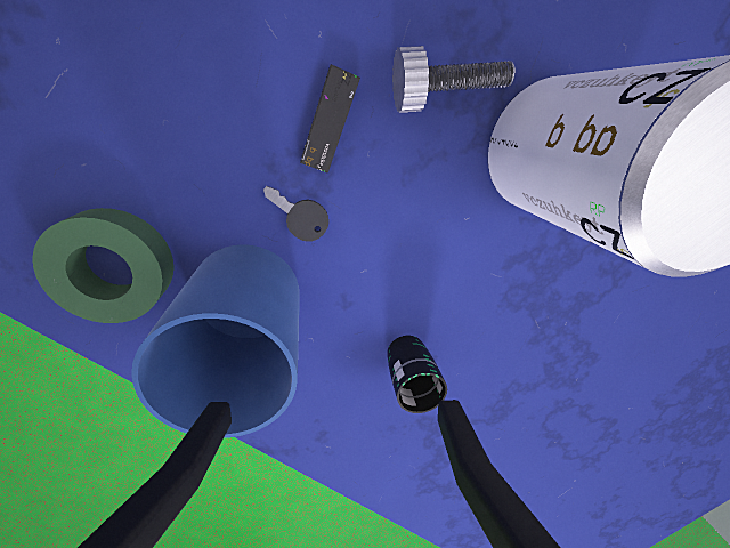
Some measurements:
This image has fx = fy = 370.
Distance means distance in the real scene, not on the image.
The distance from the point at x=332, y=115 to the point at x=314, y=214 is 5.4 centimetres.
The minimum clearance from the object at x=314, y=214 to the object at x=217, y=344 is 1.7 centimetres.
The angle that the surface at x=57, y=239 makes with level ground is 0°.
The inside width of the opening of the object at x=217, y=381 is 6.3 centimetres.
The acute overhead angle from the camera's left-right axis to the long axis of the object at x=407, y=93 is 4°.
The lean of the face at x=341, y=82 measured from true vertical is 90°.
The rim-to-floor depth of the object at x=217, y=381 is 7.7 centimetres.
